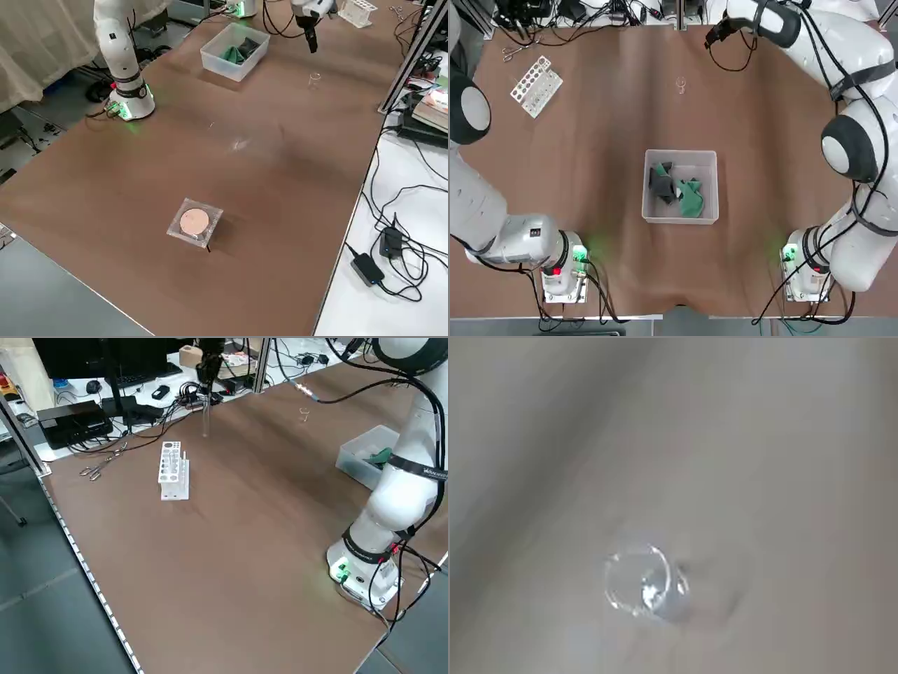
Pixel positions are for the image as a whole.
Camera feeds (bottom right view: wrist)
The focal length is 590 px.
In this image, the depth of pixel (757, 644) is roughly 43 cm.
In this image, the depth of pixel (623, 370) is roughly 54 cm.
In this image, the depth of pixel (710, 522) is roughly 47 cm.
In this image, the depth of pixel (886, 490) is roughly 43 cm.
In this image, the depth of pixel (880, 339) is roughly 47 cm.
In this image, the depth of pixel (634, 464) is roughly 51 cm.
